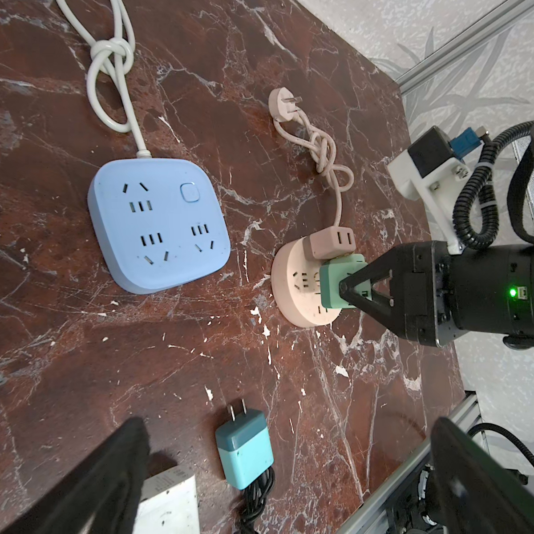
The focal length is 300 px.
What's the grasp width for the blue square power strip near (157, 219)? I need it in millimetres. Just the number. 100
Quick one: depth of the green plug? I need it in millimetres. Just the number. 310
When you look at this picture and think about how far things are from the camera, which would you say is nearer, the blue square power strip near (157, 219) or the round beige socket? blue square power strip
